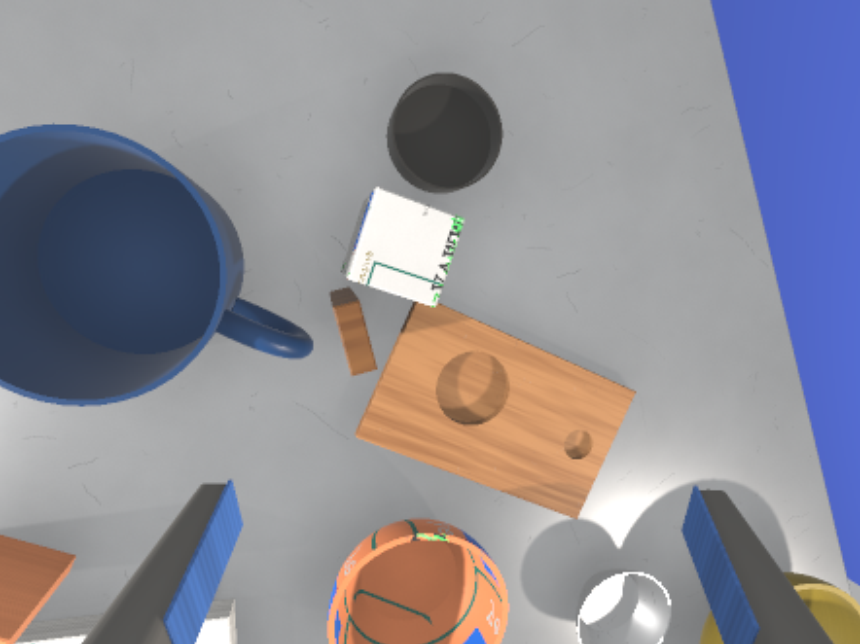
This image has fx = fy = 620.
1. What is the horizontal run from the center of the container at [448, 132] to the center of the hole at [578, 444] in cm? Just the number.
18.0
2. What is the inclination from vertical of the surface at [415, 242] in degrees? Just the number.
90
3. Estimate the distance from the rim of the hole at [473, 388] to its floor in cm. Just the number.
0.7
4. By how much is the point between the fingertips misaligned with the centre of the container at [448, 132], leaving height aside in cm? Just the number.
11.1
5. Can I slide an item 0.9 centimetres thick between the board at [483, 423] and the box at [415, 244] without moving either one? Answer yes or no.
no
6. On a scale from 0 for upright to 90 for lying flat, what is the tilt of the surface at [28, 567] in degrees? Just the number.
0
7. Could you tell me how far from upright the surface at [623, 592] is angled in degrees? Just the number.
90
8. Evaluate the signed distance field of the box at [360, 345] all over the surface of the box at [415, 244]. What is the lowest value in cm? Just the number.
0.6
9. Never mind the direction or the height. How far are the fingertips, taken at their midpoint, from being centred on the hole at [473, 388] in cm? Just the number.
5.5
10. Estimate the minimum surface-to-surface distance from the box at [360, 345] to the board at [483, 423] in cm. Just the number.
1.6
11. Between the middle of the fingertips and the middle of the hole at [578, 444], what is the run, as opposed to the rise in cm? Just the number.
12.5
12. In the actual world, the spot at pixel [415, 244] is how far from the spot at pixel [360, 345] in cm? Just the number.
4.4
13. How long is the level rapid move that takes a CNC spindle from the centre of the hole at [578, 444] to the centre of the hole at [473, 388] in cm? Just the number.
7.0
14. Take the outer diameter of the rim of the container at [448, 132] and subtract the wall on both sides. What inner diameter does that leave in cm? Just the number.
5.1
